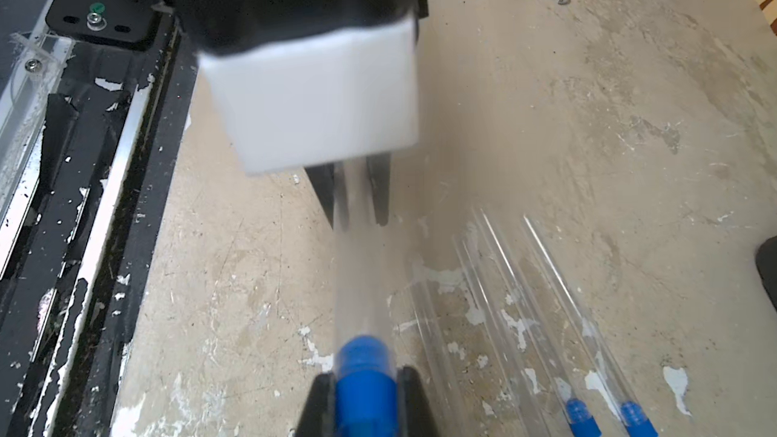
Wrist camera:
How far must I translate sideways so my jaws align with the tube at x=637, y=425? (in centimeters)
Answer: 18.4 cm to the right.
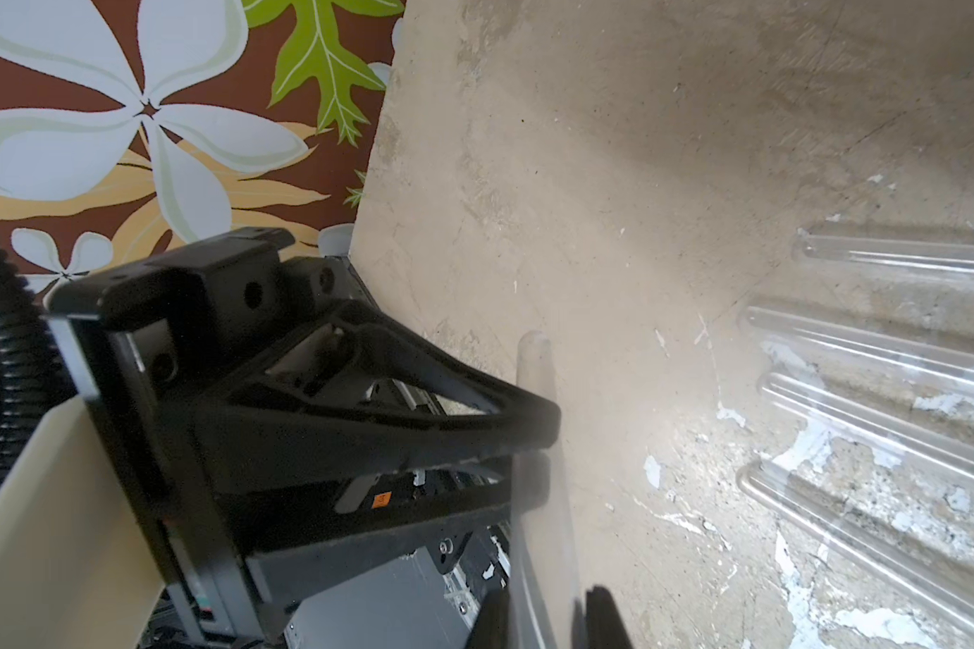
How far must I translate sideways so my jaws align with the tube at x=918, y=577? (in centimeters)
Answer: 15.3 cm to the right.
